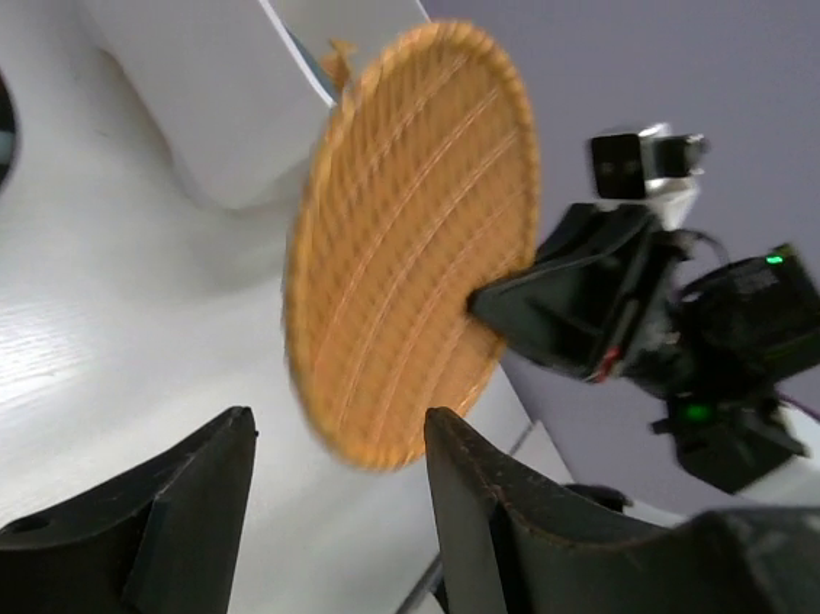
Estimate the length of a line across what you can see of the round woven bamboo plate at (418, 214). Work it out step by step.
True size ≈ 17.3 cm
Edges: (350, 462), (474, 28)
Size in pixels = √((474 - 350)² + (462 - 28)²) = 451 px
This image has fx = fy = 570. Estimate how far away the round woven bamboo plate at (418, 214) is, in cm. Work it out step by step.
Depth = focal length · true size / size in pixels = 570 · 17.3 / 451 = 21.9 cm
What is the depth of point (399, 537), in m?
0.509
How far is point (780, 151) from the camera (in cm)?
60.8
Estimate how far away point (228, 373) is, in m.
0.439
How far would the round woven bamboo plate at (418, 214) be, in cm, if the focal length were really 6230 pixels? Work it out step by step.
Depth = focal length · true size / size in pixels = 6230 · 17.3 / 451 = 239.0 cm
